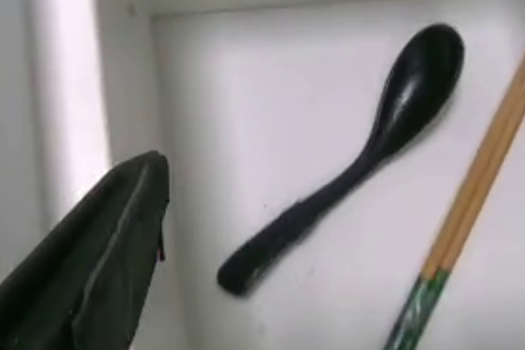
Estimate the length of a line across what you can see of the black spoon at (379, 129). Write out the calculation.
Physical size ≈ 16.5 cm
Edge pixels: (242, 294), (458, 35)
Apparent size = sqrt((458 - 242)^2 + (294 - 35)^2) = 337 px
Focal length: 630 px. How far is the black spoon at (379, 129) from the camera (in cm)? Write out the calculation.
Depth = focal length * physical size / apparent size = 630 * 16.5 / 337 = 30.8 cm
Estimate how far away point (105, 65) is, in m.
0.20
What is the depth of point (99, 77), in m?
0.19
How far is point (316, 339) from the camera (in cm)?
30.0
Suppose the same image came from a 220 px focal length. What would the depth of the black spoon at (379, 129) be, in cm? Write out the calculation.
Depth = focal length * physical size / apparent size = 220 * 16.5 / 337 = 10.8 cm
